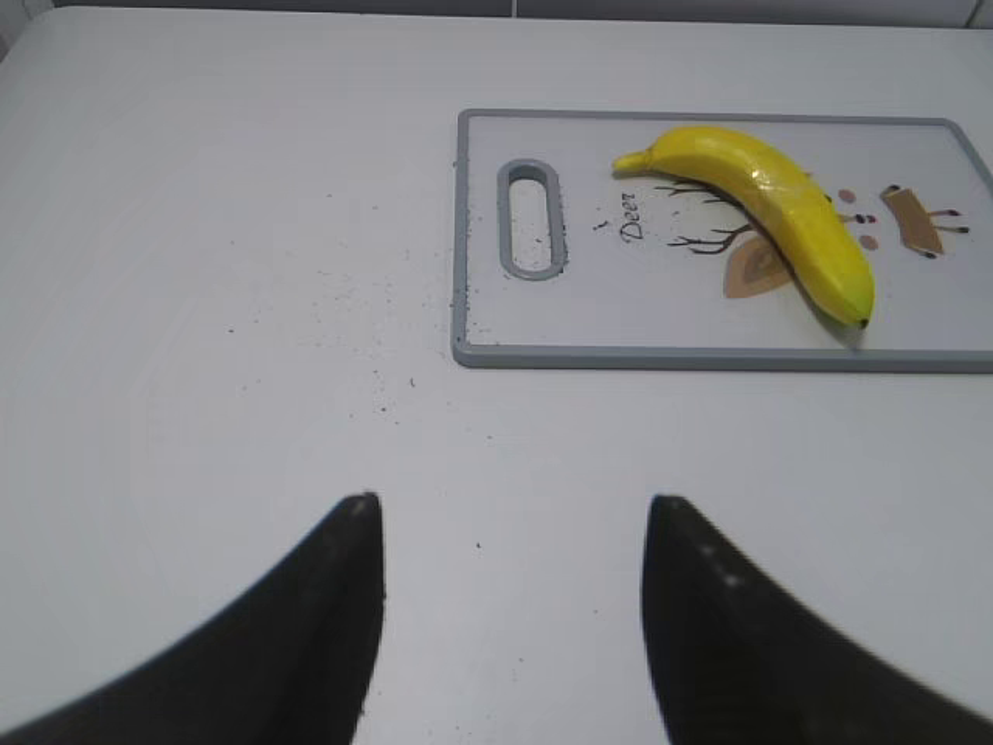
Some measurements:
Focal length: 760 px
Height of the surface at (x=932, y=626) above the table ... 0 mm.
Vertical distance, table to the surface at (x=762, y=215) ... 19 mm.
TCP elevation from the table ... 210 mm.
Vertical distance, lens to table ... 323 mm.
